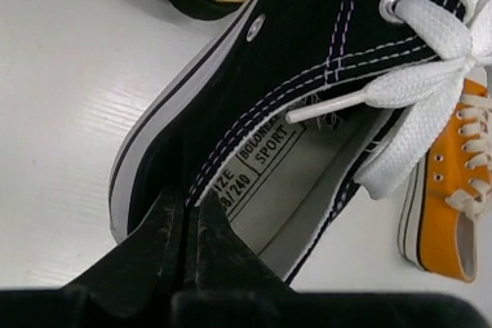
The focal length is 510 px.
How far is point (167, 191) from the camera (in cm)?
13.9
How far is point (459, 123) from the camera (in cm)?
51.2
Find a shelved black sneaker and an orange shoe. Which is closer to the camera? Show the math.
Shelved black sneaker: pixel (329, 85), depth: about 12.6 cm
Orange shoe: pixel (450, 191), depth: about 50.5 cm
Depths: 12.6 < 50.5
Closer: shelved black sneaker
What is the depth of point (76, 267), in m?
0.390
